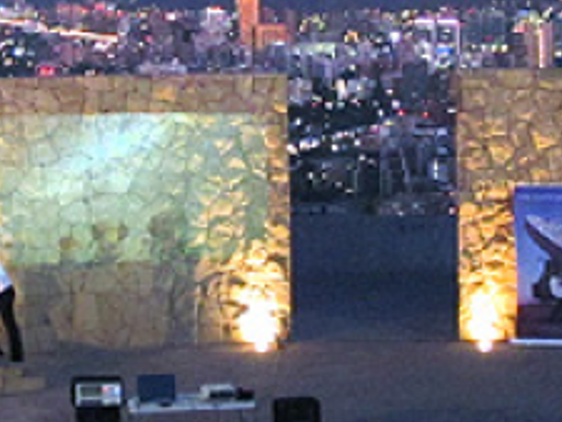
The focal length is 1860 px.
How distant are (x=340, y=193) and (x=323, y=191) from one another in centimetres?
44

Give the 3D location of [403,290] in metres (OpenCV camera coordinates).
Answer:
(1.30, 0.85, 19.66)

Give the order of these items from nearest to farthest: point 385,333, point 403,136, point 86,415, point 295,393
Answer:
point 86,415
point 295,393
point 385,333
point 403,136

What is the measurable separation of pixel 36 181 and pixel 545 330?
4611mm

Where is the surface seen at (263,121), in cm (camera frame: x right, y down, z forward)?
(-15, -79, 1631)

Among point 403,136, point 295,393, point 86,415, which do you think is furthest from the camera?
point 403,136

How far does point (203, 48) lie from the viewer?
72.8 feet

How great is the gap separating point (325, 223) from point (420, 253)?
1153 millimetres

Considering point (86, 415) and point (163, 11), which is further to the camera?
point (163, 11)

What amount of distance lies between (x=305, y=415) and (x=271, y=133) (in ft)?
17.1

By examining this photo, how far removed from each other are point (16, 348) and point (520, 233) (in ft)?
14.3

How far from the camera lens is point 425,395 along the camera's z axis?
13983 millimetres

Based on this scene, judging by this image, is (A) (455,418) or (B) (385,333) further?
(B) (385,333)

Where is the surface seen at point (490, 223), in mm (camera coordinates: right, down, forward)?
(1812, 108, 16037)

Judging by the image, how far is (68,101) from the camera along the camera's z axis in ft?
53.1

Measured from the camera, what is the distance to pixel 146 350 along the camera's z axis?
1621 centimetres

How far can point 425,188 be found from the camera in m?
25.2

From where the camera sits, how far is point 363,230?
21.4 meters

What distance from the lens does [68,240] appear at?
1624cm

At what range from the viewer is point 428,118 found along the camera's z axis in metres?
28.5

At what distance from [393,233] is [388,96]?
9202 mm

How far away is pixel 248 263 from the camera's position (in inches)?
646

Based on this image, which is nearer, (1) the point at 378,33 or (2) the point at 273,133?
(2) the point at 273,133
